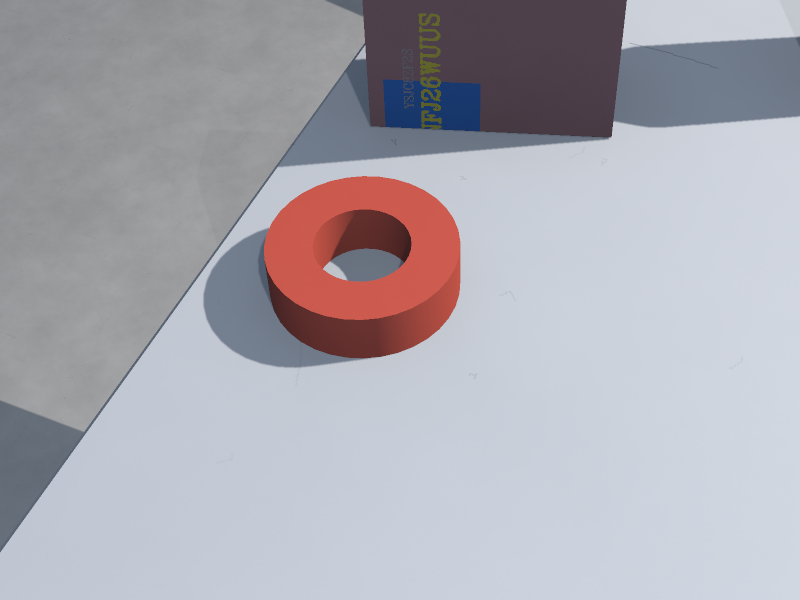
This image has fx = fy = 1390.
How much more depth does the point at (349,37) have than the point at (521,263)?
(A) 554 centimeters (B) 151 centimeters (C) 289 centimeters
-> B
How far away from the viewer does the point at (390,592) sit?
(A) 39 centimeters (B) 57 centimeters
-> A
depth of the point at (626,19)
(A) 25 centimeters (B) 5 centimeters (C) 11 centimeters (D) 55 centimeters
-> D
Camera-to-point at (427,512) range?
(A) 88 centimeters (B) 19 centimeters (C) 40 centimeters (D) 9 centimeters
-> C
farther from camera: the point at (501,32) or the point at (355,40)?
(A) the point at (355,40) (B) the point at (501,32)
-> A
